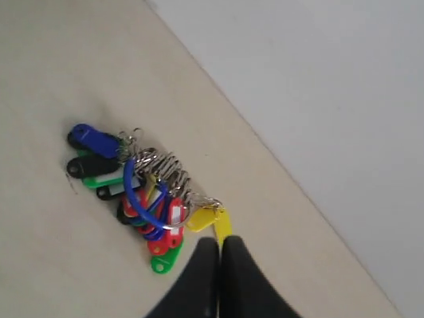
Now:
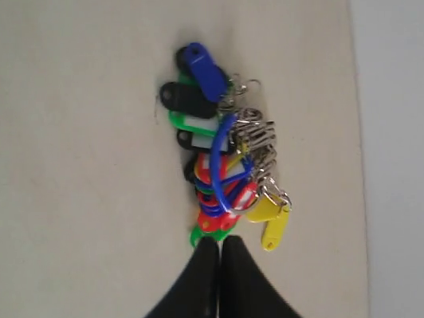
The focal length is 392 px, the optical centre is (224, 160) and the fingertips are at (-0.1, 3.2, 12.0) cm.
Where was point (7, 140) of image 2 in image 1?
out of view
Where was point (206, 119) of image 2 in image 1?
[113, 171]
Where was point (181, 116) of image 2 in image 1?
[92, 179]
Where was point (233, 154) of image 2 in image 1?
[146, 185]
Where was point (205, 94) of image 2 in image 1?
[103, 155]
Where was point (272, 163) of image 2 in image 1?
[188, 181]
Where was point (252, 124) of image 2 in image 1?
[154, 160]
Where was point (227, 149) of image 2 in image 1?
[139, 184]
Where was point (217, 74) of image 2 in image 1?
[106, 138]
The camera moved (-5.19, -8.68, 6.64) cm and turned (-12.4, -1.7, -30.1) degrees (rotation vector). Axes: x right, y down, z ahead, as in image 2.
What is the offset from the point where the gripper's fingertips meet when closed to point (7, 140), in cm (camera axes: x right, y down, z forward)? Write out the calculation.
In image 1: out of view, so can't triangulate
Estimated depth ≈ 23.3 cm
Right of the camera ≈ -12.7 cm
Down from the camera ≈ -1.2 cm
Offset = (right, down, depth) − fingertips = (-12.7, -1.2, 23.3) − (-0.1, 3.2, 12.0) = (-12.6, -4.4, 11.3) cm
Is that point where the fingertips would close? no
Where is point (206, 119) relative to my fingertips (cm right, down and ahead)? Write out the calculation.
In image 1: (113, 171)
Lens distortion: small
Corrected for the turn = (113, 171) rotated by (12.4, 1.7, 30.1) degrees = (153, 33)
Parallax in y = 33 − 119 = -86 px
Pixels from centre = 33 − 160 = -127 px
Depth = (focal length × move down − pixels from centre × move ahead) ÷ parallax = (392 × (-8.68) − (-127) × 6.64) ÷ (-86) = (-3402.56 − (-843.28)) ÷ (-86) = -2559.28 ÷ (-86) = 29.8 cm
Right of the camera = (x − centre x) × depth ÷ focal length = (206 − 224) × 29.8 ÷ 392 = -1.4 cm
Down from the camera = (y − centre y) × depth ÷ focal length = (119 − 160) × 29.8 ÷ 392 = -3.1 cm
Offset = (right, down, depth) − fingertips = (-1.4, -3.1, 29.8) − (-0.1, 3.2, 12.0) = (-1.3, -6.3, 17.8) cm
Is that point where the fingertips would close? no
